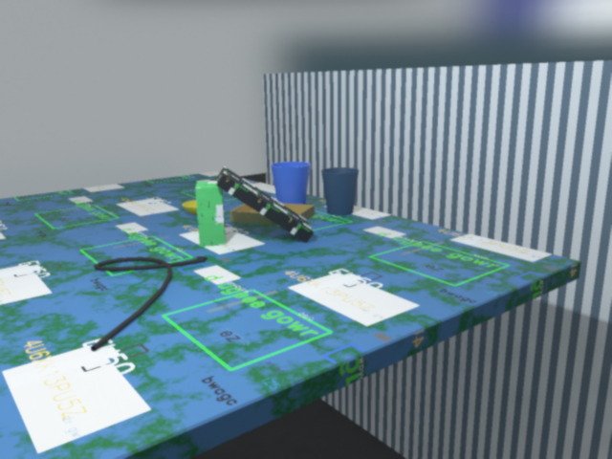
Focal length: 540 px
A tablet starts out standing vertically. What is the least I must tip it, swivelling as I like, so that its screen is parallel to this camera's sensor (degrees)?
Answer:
15 deg
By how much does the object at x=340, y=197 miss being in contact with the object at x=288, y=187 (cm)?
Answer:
4 centimeters
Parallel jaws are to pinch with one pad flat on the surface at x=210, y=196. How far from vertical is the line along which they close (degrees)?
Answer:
90 deg
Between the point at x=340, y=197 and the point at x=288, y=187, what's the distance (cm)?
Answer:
12 centimeters
